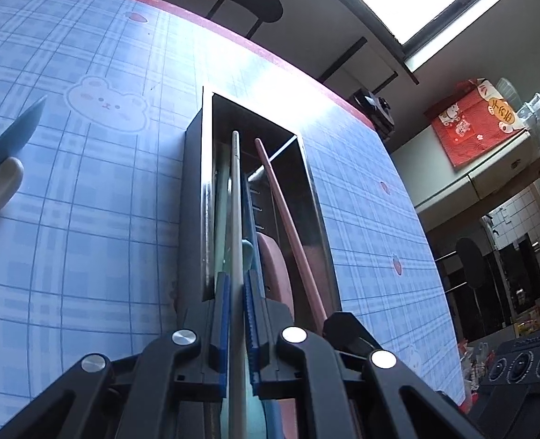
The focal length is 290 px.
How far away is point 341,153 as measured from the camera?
1.312ft

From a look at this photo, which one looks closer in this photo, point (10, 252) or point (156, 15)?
point (10, 252)

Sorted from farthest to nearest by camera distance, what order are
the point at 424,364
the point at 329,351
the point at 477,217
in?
the point at 477,217, the point at 424,364, the point at 329,351

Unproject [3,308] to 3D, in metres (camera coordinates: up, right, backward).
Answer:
(-0.041, -0.114, -0.081)

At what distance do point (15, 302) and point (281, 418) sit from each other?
141 mm

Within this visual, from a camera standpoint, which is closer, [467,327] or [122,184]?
[122,184]

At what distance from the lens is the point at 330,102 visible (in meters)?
0.494

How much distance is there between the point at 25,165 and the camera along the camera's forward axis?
113mm

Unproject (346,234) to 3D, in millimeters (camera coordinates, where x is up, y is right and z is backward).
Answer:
(-16, 80, -297)

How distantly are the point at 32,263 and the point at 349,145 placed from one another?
0.441m

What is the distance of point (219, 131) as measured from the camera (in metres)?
0.213

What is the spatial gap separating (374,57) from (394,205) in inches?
47.48

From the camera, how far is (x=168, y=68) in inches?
9.26

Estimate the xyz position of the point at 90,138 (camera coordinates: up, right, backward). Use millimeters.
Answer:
(51, -111, -150)

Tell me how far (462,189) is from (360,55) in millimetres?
979

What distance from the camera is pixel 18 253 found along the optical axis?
9.6 cm

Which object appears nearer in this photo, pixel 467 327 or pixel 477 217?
pixel 477 217

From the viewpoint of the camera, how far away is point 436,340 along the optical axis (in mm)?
357

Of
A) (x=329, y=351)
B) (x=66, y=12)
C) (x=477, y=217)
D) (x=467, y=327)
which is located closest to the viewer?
(x=329, y=351)

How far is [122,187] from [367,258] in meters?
0.255

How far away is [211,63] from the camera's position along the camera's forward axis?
28.9 cm

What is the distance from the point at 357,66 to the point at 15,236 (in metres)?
1.563

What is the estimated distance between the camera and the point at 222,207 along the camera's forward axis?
16.8 cm
